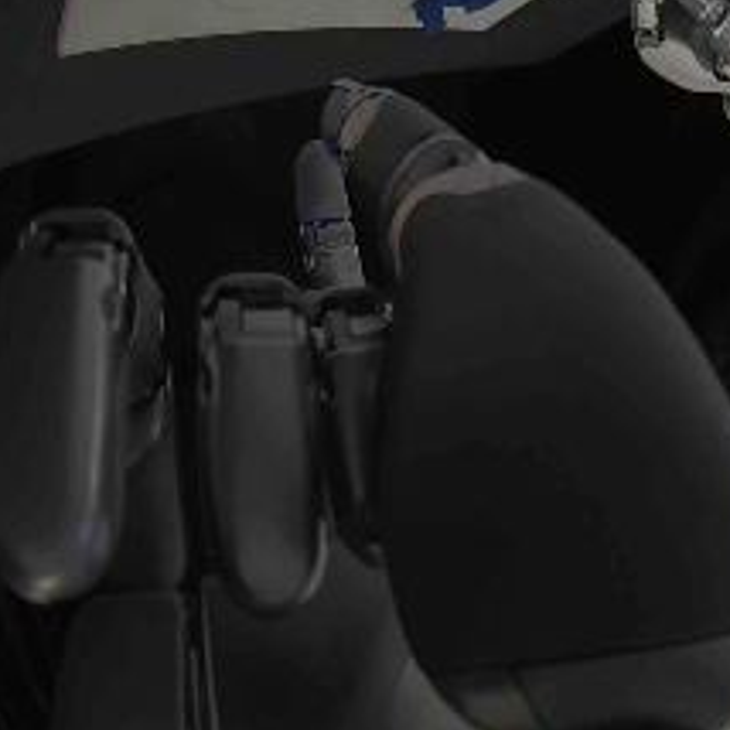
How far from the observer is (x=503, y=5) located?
0.340m

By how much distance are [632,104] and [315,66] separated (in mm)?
891

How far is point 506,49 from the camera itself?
0.554m

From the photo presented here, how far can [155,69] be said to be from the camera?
0.222 meters

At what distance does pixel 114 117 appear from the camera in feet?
0.819

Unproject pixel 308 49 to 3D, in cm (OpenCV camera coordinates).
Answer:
(-4.5, -17.7, 29.2)

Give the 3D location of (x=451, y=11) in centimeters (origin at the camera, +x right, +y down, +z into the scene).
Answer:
(6.6, -22.8, 31.7)

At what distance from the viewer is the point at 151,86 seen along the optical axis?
0.238m

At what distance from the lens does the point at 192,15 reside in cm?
18.4

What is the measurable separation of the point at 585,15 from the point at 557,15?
0.097 meters

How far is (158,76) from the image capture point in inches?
9.14

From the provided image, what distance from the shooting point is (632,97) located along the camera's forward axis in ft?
2.798

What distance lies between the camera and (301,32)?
0.257 metres

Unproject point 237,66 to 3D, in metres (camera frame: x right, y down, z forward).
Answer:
(-0.089, -0.152, 0.268)
